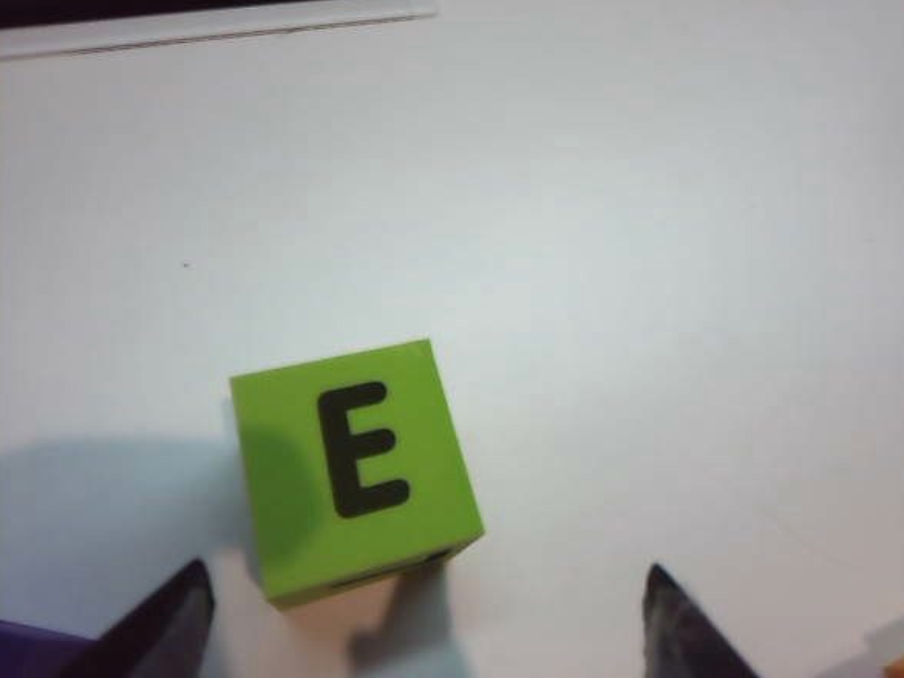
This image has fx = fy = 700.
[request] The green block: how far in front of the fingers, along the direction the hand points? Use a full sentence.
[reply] The remaining forward travel before the fingers are even with the green block is 2.2 inches.
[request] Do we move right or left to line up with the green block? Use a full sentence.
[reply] To line up with the green block, the gripper must shift left.
